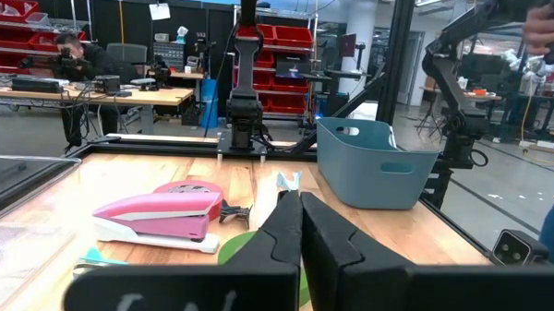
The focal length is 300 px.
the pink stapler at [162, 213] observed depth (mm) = 383
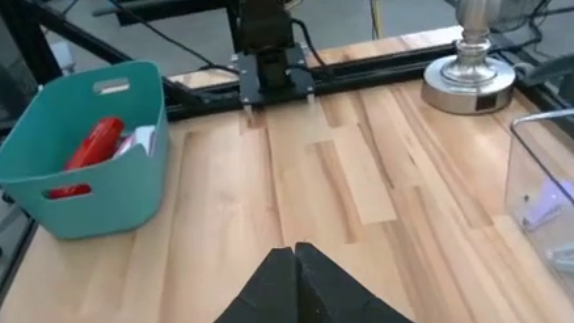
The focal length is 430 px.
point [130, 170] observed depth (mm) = 479
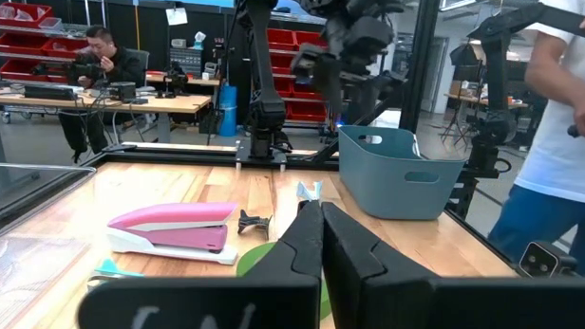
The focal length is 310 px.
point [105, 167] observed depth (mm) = 693
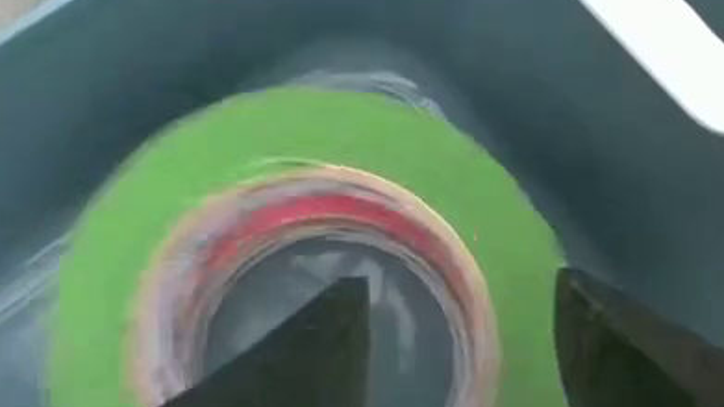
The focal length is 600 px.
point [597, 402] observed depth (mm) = 85
